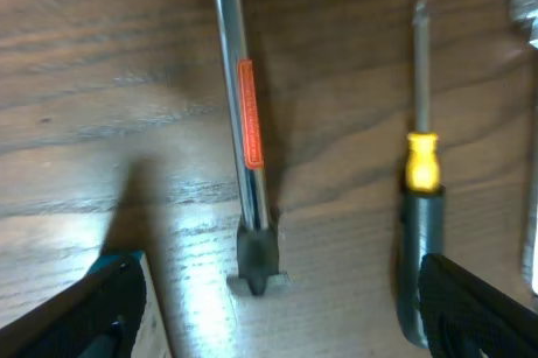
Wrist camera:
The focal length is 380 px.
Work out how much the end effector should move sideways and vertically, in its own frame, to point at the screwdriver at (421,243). 0.060 m right and 0.030 m down
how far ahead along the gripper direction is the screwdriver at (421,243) 0.054 m
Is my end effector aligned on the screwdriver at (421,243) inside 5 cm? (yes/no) no
